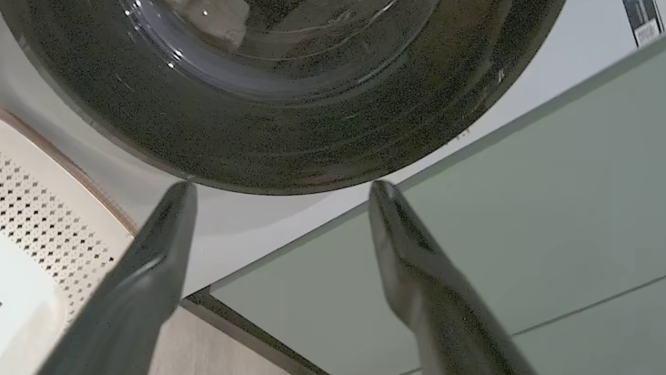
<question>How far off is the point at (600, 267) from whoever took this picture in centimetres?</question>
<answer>68.5</answer>
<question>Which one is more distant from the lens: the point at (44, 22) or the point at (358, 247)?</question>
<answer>point at (358, 247)</answer>
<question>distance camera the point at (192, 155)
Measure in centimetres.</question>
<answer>44.8</answer>
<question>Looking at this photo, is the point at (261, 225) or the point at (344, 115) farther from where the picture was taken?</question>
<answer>point at (261, 225)</answer>
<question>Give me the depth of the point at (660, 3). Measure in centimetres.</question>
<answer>40.5</answer>
